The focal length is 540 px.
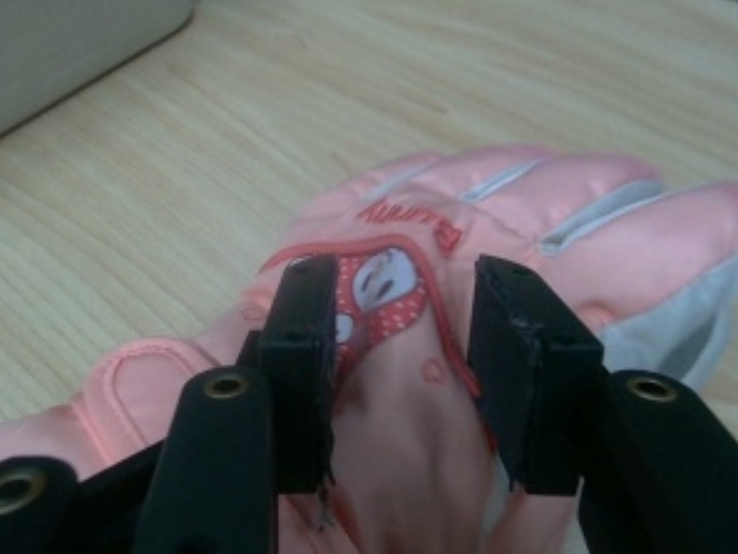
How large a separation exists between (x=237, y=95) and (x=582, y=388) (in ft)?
0.817

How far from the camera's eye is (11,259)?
21.8cm

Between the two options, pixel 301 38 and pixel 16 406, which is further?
pixel 301 38

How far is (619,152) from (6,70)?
0.286 metres

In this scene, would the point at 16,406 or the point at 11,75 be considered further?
the point at 11,75

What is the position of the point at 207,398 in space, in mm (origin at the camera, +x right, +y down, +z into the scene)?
(-20, 15, 68)

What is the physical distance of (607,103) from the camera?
27.3 centimetres

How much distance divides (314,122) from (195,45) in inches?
3.83

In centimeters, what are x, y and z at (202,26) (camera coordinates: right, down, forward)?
(-9.7, -14.7, 31.1)

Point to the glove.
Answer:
[523, 214]

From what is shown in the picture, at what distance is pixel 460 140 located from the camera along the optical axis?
0.258 metres

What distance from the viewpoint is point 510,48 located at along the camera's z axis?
299 mm

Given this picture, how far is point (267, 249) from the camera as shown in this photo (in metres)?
0.221

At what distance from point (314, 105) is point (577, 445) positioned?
0.762ft

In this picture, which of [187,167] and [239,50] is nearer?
[187,167]

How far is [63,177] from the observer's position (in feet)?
0.800

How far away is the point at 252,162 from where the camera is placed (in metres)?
0.249

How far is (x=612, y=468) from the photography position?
0.213 feet
